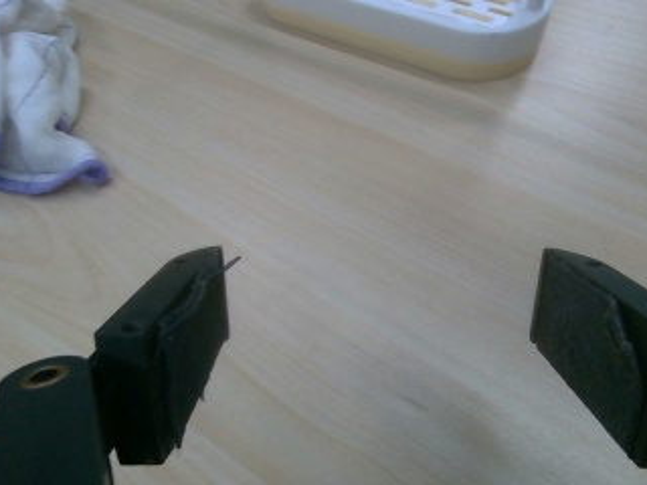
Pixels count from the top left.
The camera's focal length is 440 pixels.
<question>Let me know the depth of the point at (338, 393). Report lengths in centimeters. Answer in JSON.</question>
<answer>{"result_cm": 13.6}</answer>
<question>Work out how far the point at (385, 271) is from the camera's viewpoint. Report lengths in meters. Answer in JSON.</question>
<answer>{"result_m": 0.158}</answer>
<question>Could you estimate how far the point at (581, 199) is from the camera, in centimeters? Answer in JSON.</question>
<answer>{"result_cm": 16.5}</answer>
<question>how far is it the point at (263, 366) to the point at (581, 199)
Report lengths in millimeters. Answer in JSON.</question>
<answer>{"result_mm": 134}</answer>
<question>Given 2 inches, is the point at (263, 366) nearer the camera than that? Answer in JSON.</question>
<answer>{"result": false}</answer>
